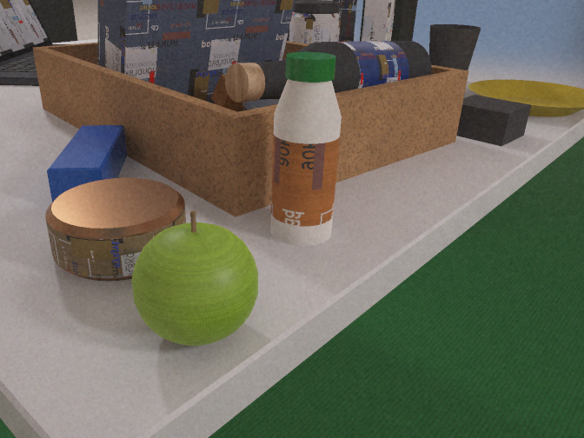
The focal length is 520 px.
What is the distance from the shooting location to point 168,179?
0.446m

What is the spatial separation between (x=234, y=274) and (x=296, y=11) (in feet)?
2.089

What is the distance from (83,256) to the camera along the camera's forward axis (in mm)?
289

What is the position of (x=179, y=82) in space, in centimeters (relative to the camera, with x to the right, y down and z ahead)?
(-12.4, -15.0, 56.6)

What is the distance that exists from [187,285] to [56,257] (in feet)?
0.413

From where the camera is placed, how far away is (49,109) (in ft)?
2.041

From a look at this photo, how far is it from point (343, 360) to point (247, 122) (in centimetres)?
126.6

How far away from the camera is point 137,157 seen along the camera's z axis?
0.479 m

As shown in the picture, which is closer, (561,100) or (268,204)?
(268,204)

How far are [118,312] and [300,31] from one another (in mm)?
609

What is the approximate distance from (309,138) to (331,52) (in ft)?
0.535

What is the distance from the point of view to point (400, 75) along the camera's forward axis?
19.93 inches

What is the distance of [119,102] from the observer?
1.561 feet

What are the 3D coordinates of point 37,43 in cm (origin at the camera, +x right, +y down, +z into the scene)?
(-50.5, -35.0, 100.1)

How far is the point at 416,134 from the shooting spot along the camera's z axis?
0.516 meters

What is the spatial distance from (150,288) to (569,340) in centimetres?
173.9

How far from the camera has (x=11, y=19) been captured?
0.934 meters

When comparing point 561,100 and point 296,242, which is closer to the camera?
point 296,242

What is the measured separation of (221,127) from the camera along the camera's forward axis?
1.203 feet

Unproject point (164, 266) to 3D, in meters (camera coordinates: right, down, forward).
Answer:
(-0.056, 0.021, 0.226)

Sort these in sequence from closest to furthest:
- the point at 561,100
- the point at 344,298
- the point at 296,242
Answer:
the point at 344,298
the point at 296,242
the point at 561,100

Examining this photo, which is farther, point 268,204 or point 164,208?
point 268,204

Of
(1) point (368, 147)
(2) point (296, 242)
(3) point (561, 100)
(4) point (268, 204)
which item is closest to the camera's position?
(2) point (296, 242)
